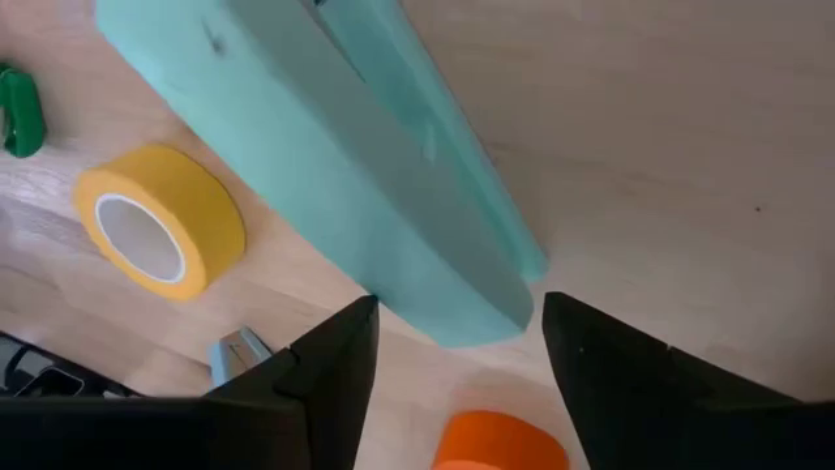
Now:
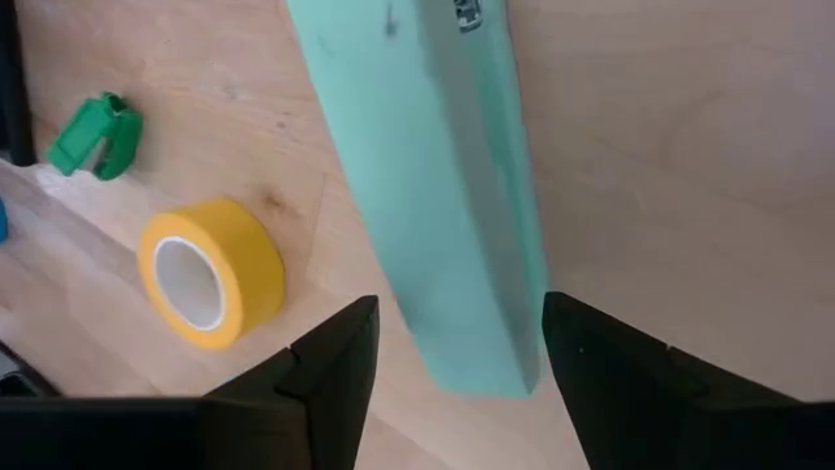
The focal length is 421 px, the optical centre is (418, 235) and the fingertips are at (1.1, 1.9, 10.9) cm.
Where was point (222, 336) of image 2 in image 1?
[189, 287]
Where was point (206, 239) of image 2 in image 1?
[142, 192]
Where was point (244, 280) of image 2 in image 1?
[195, 229]
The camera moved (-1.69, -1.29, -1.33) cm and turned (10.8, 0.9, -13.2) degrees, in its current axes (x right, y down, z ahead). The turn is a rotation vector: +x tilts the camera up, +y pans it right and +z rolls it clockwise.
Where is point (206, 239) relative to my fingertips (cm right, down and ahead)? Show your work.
Match in image 1: (142, 192)
Lens distortion: small
Without the rotation = (142, 192) rotated by (-10.8, -0.9, 13.2) degrees = (145, 208)
Disparity in x = 145 - 206 = -61 px
Pixels from centre = 145 - 418 = -273 px
Depth = (focal length × move right - pixels from centre × move ahead) / disparity = (421 × (-1.69) - (-273) × (-1.33)) / (-61) = (-711.49 - 363.09) / (-61) = -1074.58 / (-61) = 17.6 cm
Right of the camera = (x - centre x) × depth / focal length = (206 - 418) × 17.6 / 421 = -8.9 cm
Down from the camera = (y - centre y) × depth / focal length = (239 - 235) × 17.6 / 421 = 0.2 cm
Offset = (right, down, depth) - fingertips = (-8.9, 0.2, 17.6) - (1.1, 1.9, 10.9) = (-10.0, -1.7, 6.7) cm
Between the fingers? no
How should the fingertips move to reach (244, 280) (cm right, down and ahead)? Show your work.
Match in image 1: (195, 229)
Lens distortion: small
Without the rotation = (195, 229) rotated by (-10.8, -0.9, 13.2) degrees = (184, 256)
Disparity in x = 184 - 244 = -60 px
Pixels from centre = 184 - 418 = -234 px
Depth = (focal length × move right - pixels from centre × move ahead) / disparity = (421 × (-1.69) - (-234) × (-1.33)) / (-60) = (-711.49 - 311.22) / (-60) = -1022.71 / (-60) = 17.0 cm
Right of the camera = (x - centre x) × depth / focal length = (244 - 418) × 17.0 / 421 = -7.0 cm
Down from the camera = (y - centre y) × depth / focal length = (280 - 235) × 17.0 / 421 = 1.8 cm
Offset = (right, down, depth) - fingertips = (-7.0, 1.8, 17.0) - (1.1, 1.9, 10.9) = (-8.1, -0.1, 6.1) cm
Between the fingers? no
